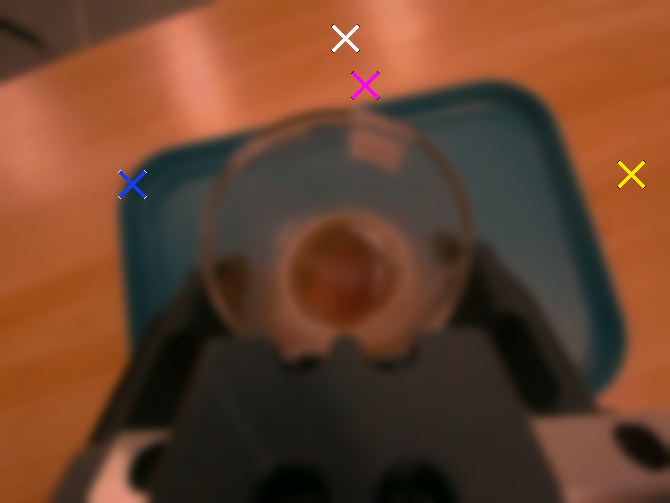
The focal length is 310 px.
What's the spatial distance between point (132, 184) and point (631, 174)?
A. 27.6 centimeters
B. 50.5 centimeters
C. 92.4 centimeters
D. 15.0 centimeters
A
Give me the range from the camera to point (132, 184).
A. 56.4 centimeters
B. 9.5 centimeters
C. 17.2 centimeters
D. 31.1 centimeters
C
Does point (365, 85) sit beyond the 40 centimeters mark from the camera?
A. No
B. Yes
A
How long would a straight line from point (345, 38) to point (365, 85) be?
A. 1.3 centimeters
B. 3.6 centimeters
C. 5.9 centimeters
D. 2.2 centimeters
B
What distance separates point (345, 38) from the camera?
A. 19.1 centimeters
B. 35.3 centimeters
A
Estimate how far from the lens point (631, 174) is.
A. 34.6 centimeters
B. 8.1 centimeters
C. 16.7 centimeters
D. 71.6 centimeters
C
